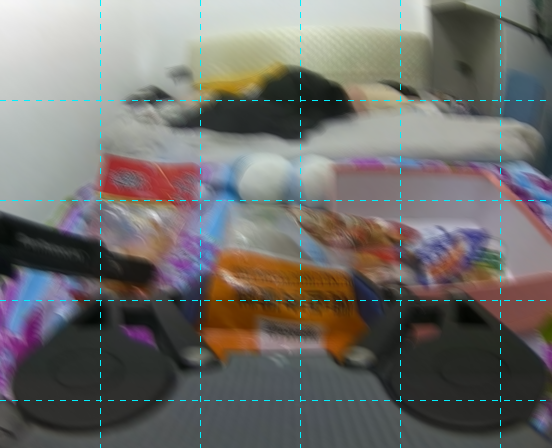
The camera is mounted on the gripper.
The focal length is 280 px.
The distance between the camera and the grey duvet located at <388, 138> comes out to 74.3 centimetres.
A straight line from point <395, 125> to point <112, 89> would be 177.2 centimetres long.
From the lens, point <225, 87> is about 168.0 centimetres away.
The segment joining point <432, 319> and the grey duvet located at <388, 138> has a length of 77.2 centimetres.
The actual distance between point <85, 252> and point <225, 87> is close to 184.5 centimetres.
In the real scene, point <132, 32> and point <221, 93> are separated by 140.7 centimetres, point to point.
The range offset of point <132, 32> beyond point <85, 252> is 144.1 centimetres.
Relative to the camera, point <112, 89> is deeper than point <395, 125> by 65.5 centimetres.
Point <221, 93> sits 103.4 centimetres from the camera.
